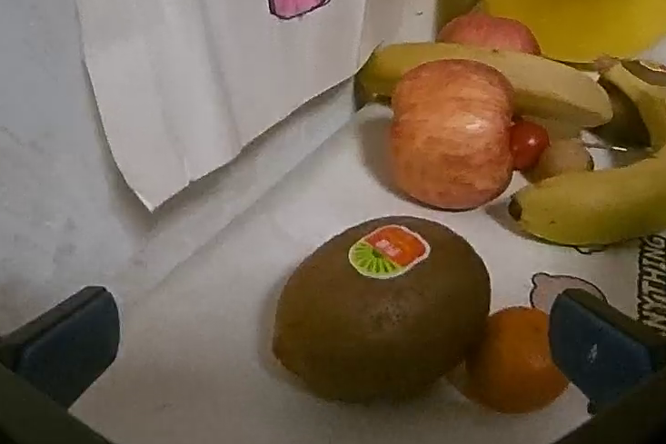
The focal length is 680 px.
If your gaze crosses the photo side to side and lands on the kiwi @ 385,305 later than the small orange @ 511,375, which edge is it heading toward, right or left?
Answer:
left
Mirror the photo across its vertical centre line. From the small orange @ 511,375, which way is the kiwi now, right or left?
Answer:
right
Where would the yellow bowl @ 633,2 land, top or bottom, once the image is given a quarter-turn clockwise?
Answer:
bottom
Plotting raw top-origin pixel (x, y) centers on a standard y-up chart, which point sits nearer the chart's bottom, the small orange @ 511,375 or the kiwi?
Answer:
the kiwi
If detections are sorted by top-left-origin y in ascending order, which comes first, the small orange @ 511,375 or the kiwi?
Answer:
the kiwi
A vertical line starts at the photo's centre and slides sideways. To cross the yellow bowl @ 633,2 before reaching a side edge, which way should it slide, right or left?
Answer:
right
